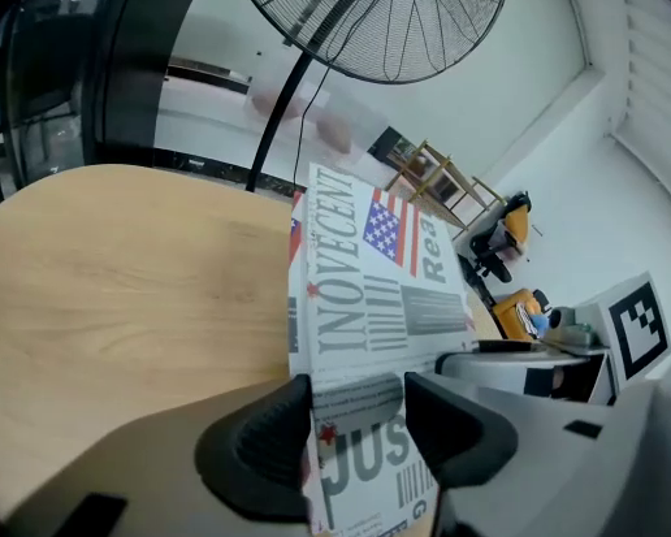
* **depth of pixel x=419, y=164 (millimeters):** 1270
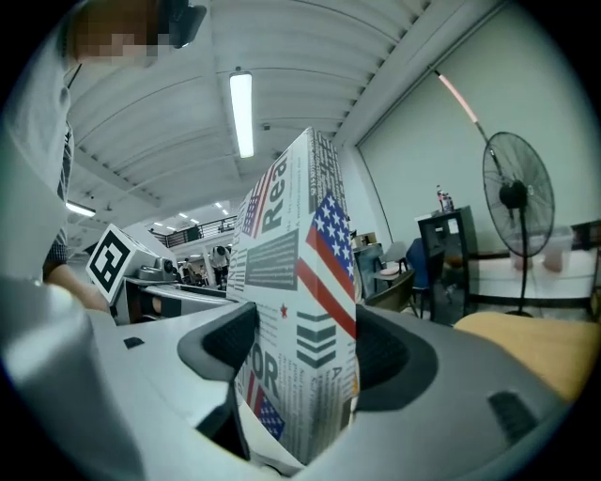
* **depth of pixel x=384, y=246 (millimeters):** 2119
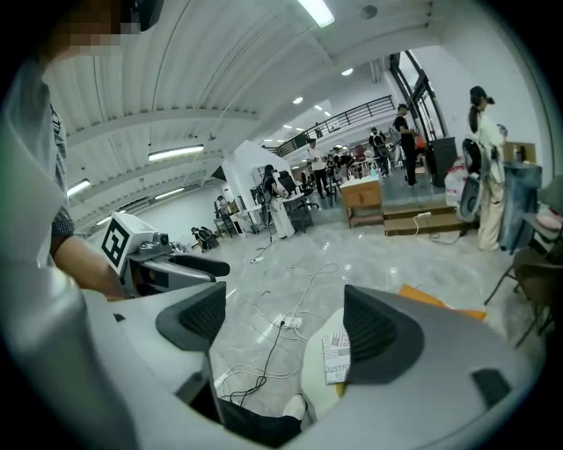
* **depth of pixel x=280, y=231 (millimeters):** 2873
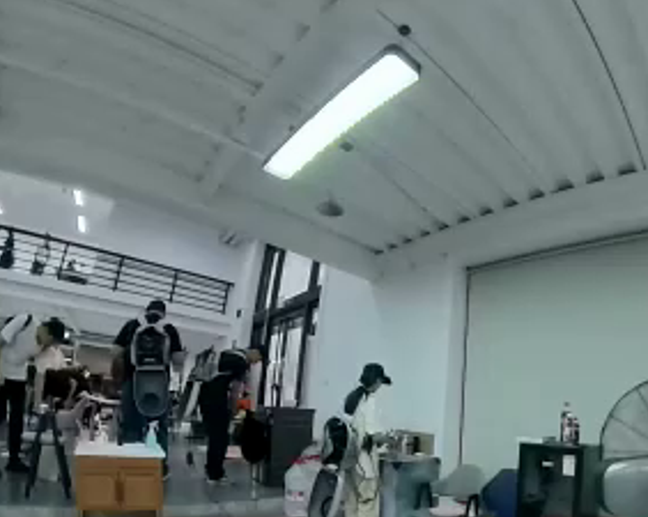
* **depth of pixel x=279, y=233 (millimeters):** 3478
